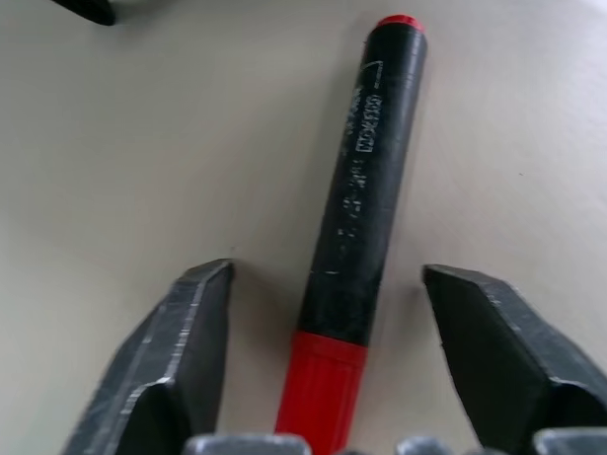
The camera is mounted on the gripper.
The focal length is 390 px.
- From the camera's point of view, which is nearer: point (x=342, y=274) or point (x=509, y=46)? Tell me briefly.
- Point (x=342, y=274) is nearer the lens.
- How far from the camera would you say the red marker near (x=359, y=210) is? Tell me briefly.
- Somewhere near 9.4 cm.
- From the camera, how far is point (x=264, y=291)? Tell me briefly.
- About 10.6 cm.
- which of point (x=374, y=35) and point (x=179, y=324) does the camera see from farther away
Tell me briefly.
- It would be point (x=374, y=35).
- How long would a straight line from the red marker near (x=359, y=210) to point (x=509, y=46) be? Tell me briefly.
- My estimate is 7.7 cm.
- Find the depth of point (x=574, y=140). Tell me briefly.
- It's about 11.4 cm away.
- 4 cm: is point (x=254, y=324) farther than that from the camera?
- yes
